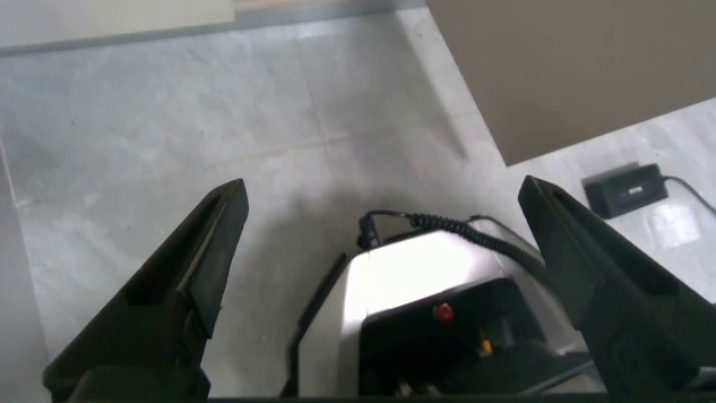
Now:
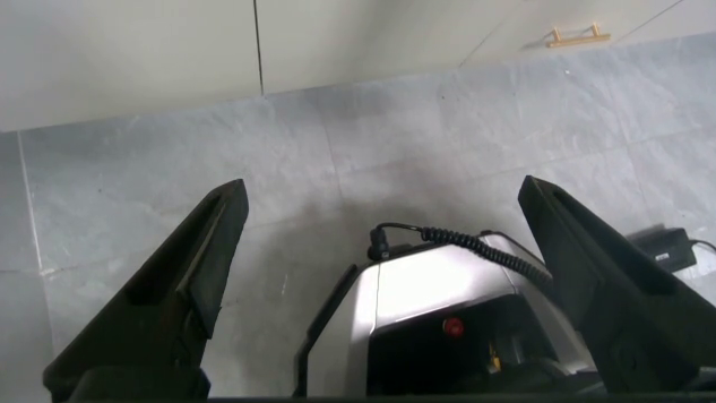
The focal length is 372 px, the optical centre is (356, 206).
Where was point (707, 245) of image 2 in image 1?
[679, 180]
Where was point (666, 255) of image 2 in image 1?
[640, 188]
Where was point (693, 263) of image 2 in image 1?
[666, 196]
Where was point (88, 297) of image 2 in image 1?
[67, 229]
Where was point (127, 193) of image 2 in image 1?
[102, 126]
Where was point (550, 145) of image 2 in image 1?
hidden
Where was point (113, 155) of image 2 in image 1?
[87, 89]
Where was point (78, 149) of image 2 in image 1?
[50, 82]
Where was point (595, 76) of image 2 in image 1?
hidden
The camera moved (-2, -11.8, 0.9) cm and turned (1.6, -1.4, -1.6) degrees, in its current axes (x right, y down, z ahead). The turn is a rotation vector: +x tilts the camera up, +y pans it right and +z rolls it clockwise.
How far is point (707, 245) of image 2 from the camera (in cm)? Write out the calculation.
Match in image 1: (679, 180)
Lens distortion: too large to triangulate
Depth ≈ 97.6 cm
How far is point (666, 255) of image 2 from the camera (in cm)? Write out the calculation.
Match in image 1: (640, 188)
Lens distortion: small
With the camera's turn undone = (640, 188) rotated by (-1.6, 1.4, 1.6) degrees = (655, 206)
Shift in y = 206 - 255 = -49 px
Pixels from centre = 206 - 206 = 0 px
Depth = (focal length · move down - pixels from centre · move ahead) / shift = (372 · (-11.8) - 0 · 0.9) / (-49) = (-4389.6 - 0) / (-49) = -4389.6 / (-49) = 89.6 cm
